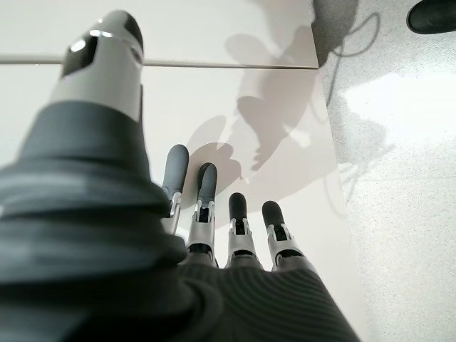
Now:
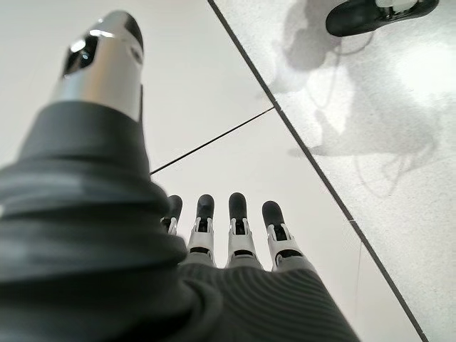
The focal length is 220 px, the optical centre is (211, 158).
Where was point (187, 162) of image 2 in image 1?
[242, 76]
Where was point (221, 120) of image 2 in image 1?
[281, 48]
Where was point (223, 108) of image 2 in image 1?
[285, 36]
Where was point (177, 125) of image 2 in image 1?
[240, 20]
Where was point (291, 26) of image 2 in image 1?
out of view
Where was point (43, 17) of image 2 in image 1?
out of view
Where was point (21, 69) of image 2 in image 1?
out of view
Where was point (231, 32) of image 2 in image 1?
out of view
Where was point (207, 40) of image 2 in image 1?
out of view
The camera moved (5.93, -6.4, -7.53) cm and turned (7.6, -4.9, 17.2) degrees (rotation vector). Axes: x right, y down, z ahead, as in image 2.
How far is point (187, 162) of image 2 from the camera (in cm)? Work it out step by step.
Match in image 1: (242, 76)
Lens distortion: small
Corrected for the turn = (242, 76) rotated by (-7.6, 4.9, -17.2) degrees = (239, 99)
Parallax in y = 99 − 162 = -63 px
Pixels from centre = 99 − 158 = -59 px
Depth = (focal length × move down − pixels from centre × move ahead) ÷ parallax = (220 × (-6.4) − (-59) × (-7.53)) ÷ (-63) = (-1408 − 444.27) ÷ (-63) = -1852.27 ÷ (-63) = 29.4 cm
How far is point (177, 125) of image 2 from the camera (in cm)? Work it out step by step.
Match in image 1: (240, 20)
Lens distortion: small
Corrected for the turn = (240, 20) rotated by (-7.6, 4.9, -17.2) degrees = (221, 52)
Parallax in y = 52 − 125 = -73 px
Pixels from centre = 52 − 158 = -106 px
Depth = (focal length × move down − pixels from centre × move ahead) ÷ parallax = (220 × (-6.4) − (-106) × (-7.53)) ÷ (-73) = (-1408 − 798.18) ÷ (-73) = -2206.18 ÷ (-73) = 30.2 cm
